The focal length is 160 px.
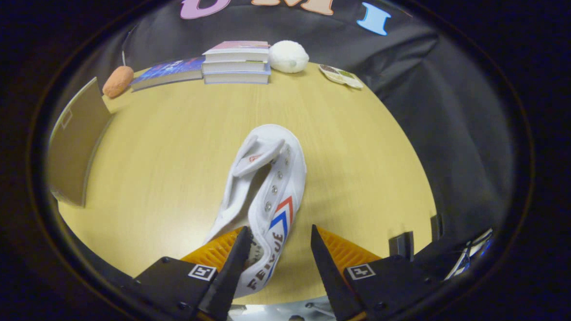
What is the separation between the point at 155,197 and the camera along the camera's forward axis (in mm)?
165

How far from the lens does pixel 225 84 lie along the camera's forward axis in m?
0.333

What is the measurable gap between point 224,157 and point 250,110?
131 mm

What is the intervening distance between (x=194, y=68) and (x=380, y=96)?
2.919 ft

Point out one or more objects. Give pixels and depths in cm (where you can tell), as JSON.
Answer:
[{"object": "wooden table", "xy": [358, 155], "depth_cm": 29.1}, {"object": "blue book", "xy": [169, 70]}, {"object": "small flat dish", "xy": [341, 75], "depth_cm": 49.1}, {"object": "white canvas shoe", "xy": [271, 184]}, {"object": "white fluffy ball", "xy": [288, 56], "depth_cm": 35.1}, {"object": "storage box", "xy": [75, 145]}]

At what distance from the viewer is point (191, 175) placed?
0.654ft

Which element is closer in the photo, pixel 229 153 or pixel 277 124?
pixel 229 153

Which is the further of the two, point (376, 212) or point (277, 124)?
point (277, 124)

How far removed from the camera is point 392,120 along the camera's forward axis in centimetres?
44.0

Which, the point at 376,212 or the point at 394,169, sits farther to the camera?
the point at 394,169

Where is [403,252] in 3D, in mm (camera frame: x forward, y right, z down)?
(168, 205, 175)

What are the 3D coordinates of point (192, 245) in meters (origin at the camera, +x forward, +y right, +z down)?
(0.146, -0.118, 0.119)

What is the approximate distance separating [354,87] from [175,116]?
57.9cm

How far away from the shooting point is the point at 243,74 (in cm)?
32.6

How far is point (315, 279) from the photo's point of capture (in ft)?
0.491

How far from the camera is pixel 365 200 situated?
23.6 cm

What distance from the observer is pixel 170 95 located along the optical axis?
11.15 inches

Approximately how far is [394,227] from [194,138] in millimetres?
399
